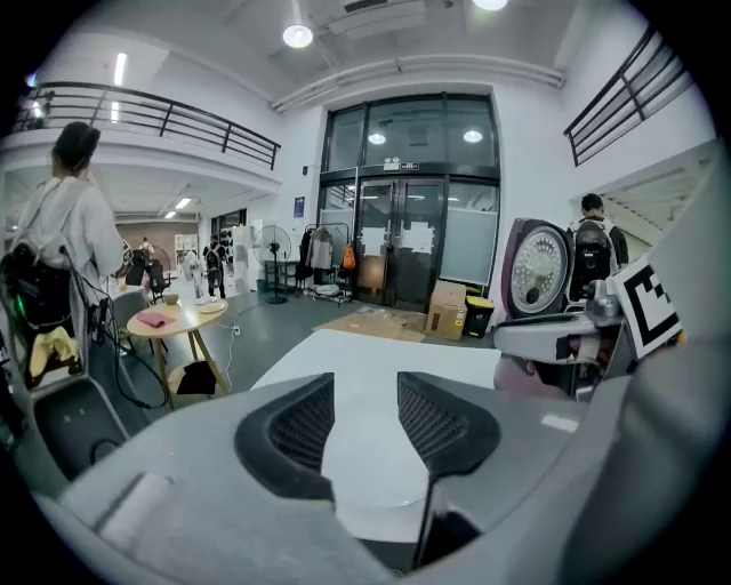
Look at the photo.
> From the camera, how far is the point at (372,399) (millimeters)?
365 mm
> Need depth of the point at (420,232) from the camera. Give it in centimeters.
286.7 cm
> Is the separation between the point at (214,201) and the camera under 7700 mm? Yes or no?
Yes
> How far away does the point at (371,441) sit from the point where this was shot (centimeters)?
25.8 cm
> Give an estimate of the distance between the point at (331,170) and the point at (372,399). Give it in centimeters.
410.4 cm
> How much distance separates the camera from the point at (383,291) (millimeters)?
3338 mm
